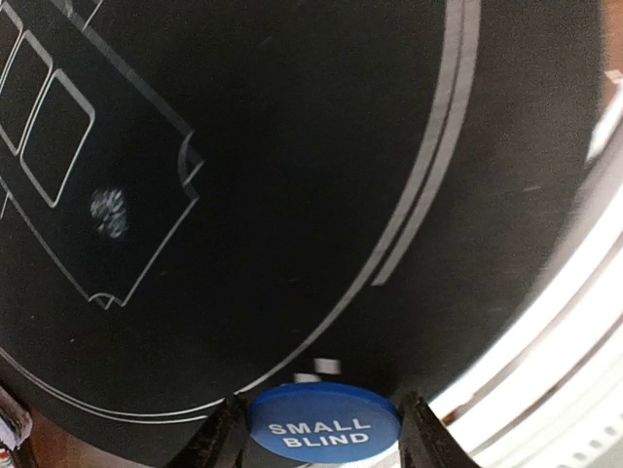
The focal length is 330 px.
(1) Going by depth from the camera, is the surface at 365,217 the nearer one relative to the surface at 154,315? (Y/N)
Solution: Y.
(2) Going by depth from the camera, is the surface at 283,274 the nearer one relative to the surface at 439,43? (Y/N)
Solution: N.
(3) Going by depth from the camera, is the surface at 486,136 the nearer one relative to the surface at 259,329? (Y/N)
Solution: Y.
